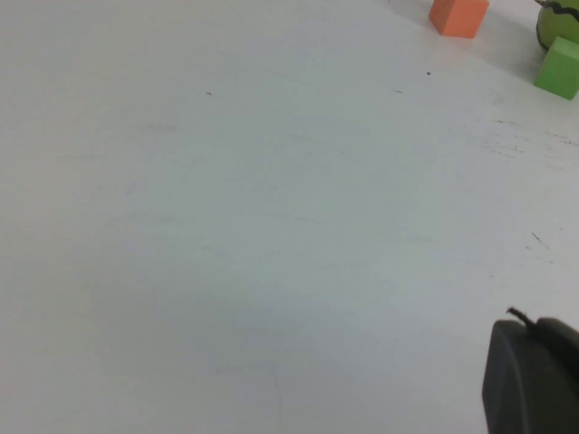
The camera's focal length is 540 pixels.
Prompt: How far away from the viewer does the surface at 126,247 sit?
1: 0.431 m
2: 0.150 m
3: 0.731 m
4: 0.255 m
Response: 4

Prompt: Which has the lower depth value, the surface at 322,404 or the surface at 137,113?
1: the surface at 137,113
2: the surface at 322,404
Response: 2

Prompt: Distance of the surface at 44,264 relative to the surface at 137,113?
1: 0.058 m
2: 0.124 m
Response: 2

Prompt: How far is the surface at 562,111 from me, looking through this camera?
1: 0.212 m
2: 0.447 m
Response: 2

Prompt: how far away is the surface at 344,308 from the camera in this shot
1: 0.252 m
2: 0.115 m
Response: 1

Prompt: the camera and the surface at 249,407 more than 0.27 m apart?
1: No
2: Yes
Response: 1

